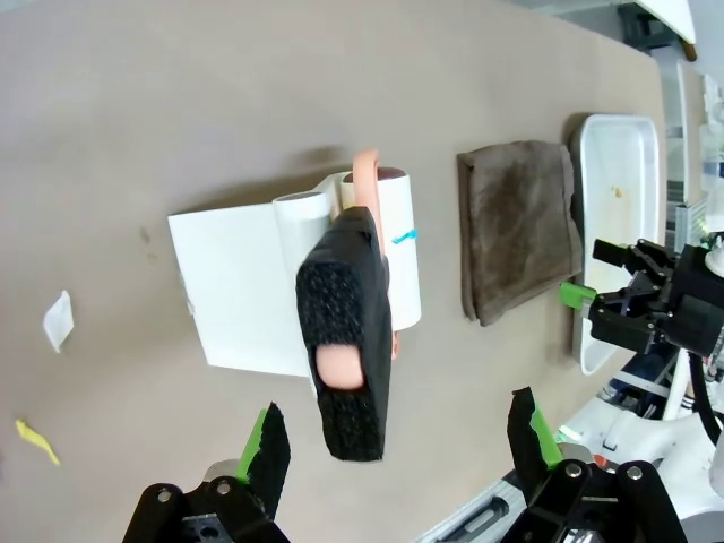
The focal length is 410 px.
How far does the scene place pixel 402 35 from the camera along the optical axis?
11.48 inches

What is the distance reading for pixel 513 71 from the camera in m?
0.36

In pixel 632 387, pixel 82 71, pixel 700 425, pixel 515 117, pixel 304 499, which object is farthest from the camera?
pixel 632 387

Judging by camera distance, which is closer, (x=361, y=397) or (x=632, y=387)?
(x=361, y=397)

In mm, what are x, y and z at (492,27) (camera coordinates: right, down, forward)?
(129, -248, 340)

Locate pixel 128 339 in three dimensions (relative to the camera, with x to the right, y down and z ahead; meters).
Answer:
(-0.150, 0.040, 0.232)

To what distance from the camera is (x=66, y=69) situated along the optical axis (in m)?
0.18

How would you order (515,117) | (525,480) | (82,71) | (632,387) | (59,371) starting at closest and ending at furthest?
(525,480), (82,71), (59,371), (515,117), (632,387)

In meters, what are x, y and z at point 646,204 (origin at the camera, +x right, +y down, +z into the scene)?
(0.496, -0.128, 0.587)

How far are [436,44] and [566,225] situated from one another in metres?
0.25

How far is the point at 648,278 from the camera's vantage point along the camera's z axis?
329 millimetres

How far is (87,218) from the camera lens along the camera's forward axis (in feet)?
0.67

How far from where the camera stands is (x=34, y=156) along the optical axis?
0.586 feet

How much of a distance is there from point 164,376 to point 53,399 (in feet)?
0.27

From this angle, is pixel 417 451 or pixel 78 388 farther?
pixel 417 451

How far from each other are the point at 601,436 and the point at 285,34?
888 millimetres

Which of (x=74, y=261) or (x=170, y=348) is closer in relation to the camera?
(x=74, y=261)

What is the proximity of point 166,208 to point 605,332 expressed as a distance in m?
0.35

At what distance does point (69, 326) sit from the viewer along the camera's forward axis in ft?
0.69

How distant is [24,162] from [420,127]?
0.953 ft

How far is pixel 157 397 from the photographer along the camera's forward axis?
0.25 m

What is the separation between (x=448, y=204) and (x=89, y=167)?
281 millimetres

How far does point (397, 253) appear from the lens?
25.7 cm
